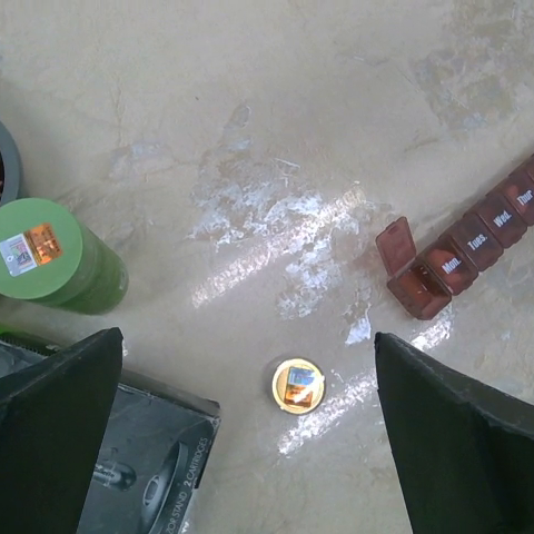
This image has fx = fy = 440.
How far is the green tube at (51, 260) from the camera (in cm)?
21.1
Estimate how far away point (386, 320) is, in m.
0.33
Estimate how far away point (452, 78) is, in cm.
36.9
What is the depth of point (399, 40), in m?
0.37
